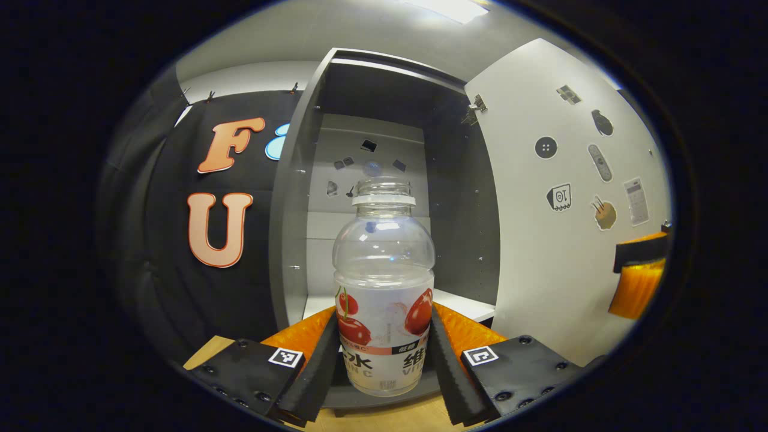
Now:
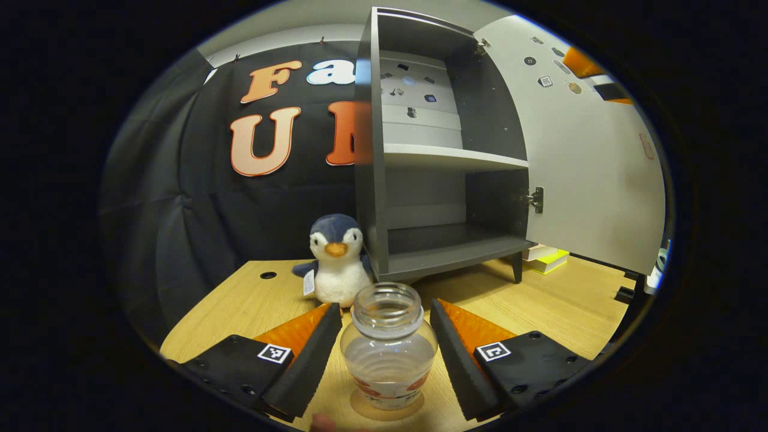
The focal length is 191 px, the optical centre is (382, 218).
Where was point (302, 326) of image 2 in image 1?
on the gripper
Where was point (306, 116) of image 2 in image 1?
[258, 207]
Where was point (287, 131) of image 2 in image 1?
[238, 225]
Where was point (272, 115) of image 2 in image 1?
[225, 200]
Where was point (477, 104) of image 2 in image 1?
[452, 210]
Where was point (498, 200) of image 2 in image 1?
hidden
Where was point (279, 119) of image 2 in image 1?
[231, 206]
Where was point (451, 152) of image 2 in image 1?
hidden
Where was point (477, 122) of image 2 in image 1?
[448, 234]
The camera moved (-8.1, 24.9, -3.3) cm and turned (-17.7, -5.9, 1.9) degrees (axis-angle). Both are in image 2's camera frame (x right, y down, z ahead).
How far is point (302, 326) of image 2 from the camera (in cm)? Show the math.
In image 1: it moves with the camera, so can't triangulate
Estimated depth ~ 10.1 cm
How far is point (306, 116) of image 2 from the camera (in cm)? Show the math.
In image 1: (258, 207)
Lens distortion: too large to triangulate
Estimated depth ~ 61.7 cm
